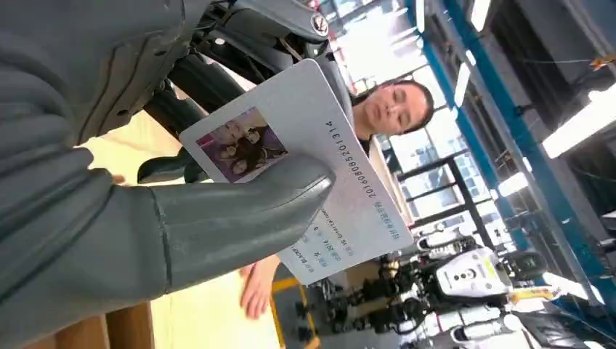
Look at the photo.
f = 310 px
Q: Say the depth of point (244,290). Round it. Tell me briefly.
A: The depth is 66 cm.
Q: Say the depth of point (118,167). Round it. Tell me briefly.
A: The depth is 46 cm.
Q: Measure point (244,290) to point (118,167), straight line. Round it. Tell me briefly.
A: My estimate is 35 cm.
